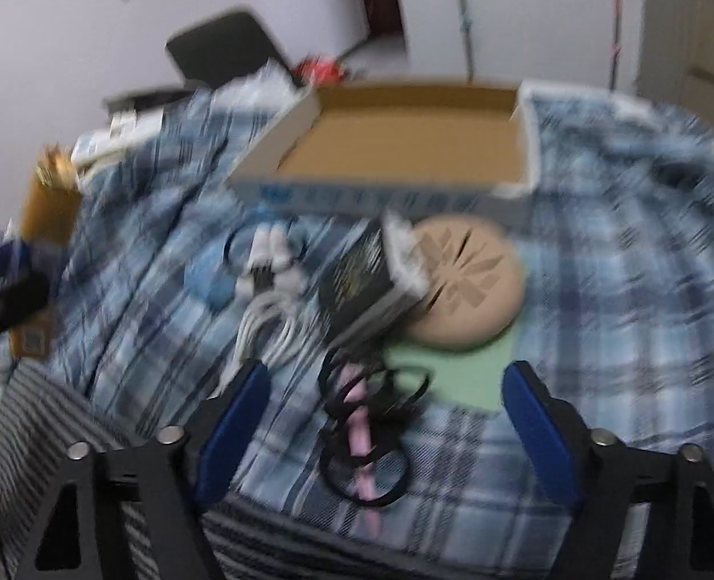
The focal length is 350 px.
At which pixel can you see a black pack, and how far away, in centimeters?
(367, 282), 15.9 centimeters

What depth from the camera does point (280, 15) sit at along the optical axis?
2079 mm

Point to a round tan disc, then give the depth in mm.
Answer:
[470, 288], 172 mm

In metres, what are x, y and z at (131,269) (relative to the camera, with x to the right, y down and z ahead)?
(-0.211, -0.016, 0.280)

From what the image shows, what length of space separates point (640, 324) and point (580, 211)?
10.3 centimetres

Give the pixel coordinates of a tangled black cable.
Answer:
(367,420)

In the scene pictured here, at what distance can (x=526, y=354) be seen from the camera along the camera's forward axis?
0.549 ft

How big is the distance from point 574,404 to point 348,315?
0.122 m

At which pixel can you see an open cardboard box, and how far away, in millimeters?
(413, 145), 308 millimeters

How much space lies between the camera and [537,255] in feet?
0.675

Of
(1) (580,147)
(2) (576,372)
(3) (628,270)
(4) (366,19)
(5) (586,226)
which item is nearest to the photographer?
(2) (576,372)

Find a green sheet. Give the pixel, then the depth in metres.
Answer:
(465, 374), 0.168 metres

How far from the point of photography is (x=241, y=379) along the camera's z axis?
0.319ft

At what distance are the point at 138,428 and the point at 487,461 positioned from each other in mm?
212

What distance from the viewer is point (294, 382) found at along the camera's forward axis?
0.594 feet

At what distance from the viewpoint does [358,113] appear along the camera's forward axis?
1.214 ft

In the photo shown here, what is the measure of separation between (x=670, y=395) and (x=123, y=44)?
2.075 m

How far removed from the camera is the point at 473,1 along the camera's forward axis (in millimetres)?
904

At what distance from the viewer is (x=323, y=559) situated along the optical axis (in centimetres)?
12.7

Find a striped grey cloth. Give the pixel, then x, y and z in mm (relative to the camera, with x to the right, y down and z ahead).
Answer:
(327, 563), at (-16, 126, 126)

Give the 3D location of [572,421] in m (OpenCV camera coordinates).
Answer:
(0.053, 0.034, 0.071)

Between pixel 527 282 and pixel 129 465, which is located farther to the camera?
pixel 527 282
